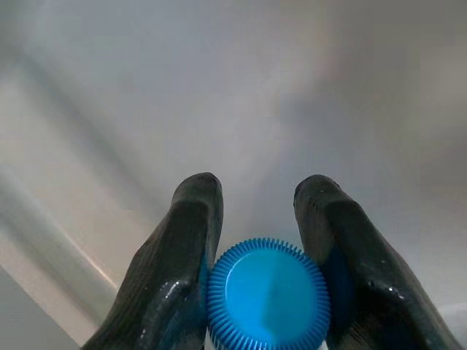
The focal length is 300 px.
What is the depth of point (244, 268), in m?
0.067
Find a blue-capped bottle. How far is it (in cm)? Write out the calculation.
Location: (268, 295)
Edge pixels: (208, 294), (327, 294)
Apparent size = 327 - 208 = 119 px
Actual size ≈ 2.7 cm
Distance = focal length * actual size / apparent size = 300 * 2.7 / 119 = 6.8 cm
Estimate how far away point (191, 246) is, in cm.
6.3
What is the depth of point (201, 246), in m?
0.064
